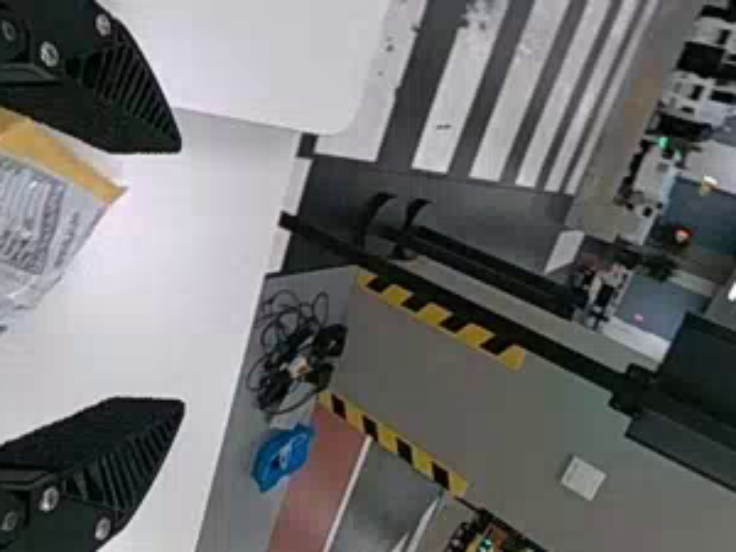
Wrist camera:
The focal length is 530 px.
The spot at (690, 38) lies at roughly 7.5 m from the camera.
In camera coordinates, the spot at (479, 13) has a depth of 2.3 m.
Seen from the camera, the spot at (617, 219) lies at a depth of 6.1 m.
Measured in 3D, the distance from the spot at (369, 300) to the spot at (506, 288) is 0.6 m.
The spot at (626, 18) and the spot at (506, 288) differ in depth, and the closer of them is the spot at (506, 288).
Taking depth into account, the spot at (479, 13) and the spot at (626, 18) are 2.9 m apart.
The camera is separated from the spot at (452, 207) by 3.0 m.
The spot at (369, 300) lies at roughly 2.3 m from the camera.
